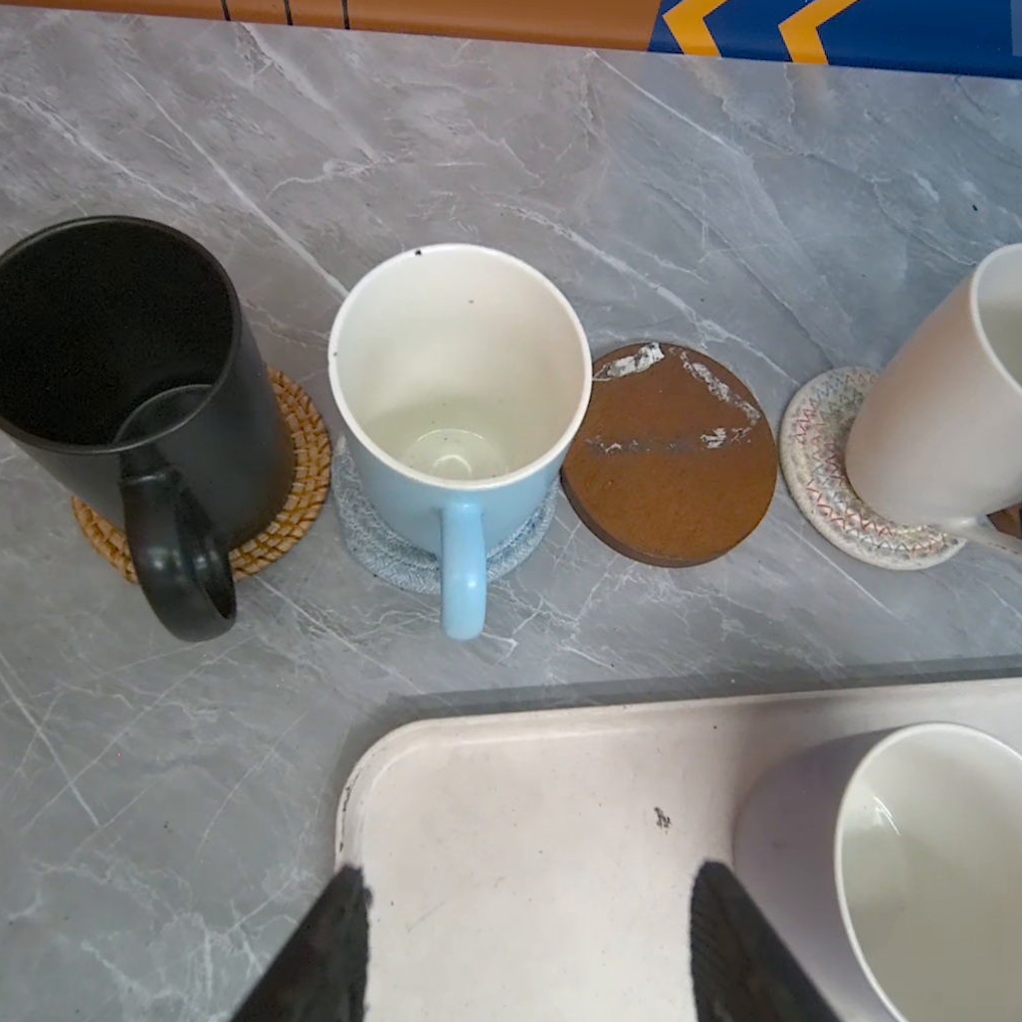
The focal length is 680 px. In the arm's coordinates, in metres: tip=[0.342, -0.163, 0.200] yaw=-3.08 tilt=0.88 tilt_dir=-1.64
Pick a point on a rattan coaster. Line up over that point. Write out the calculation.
Rattan coaster: pixel (259, 553)
Spot straight below the gripper: (454, 859)
Offset right in the picture ~ -0.087 m
Offset up in the picture ~ 0.113 m
Picture right, in the arm's axes = (cos(yaw), sin(yaw)) = (cos(-3.08), sin(-3.08)) = (-0.998, -0.062)
Picture up, in the arm's axes = (-sin(yaw), cos(yaw)) = (0.062, -0.998)
Move = offset right * picture right + offset up * picture up = -0.087 * (-0.998, -0.062) + 0.113 * (0.062, -0.998) = (0.094, -0.107) m
Target = tip + move = (0.342, -0.163) + (0.094, -0.107) = (0.436, -0.270) m
Distance to move = sqrt(0.094**2 + (-0.107)**2) = 0.142 m
Lined up before moving (within 0.02 m)? 0.142 >= 0.02, so no
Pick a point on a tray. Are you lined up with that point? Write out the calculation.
Tray: pixel (528, 834)
Spot straight below the gripper: (454, 859)
Offset right in the picture ~ 0.029 m
Offset up in the picture ~ 0.008 m
Picture right, in the arm's axes = (cos(yaw), sin(yaw)) = (cos(-3.08), sin(-3.08)) = (-0.998, -0.062)
Picture up, in the arm's axes = (-sin(yaw), cos(yaw)) = (0.062, -0.998)
Move = offset right * picture right + offset up * picture up = 0.029 * (-0.998, -0.062) + 0.008 * (0.062, -0.998) = (-0.028, -0.010) m
Target = tip + move = (0.342, -0.163) + (-0.028, -0.010) = (0.314, -0.173) m
Distance to move = sqrt((-0.028)**2 + (-0.010)**2) = 0.030 m
Lined up (within 0.02 m)? 0.030 >= 0.02, so no
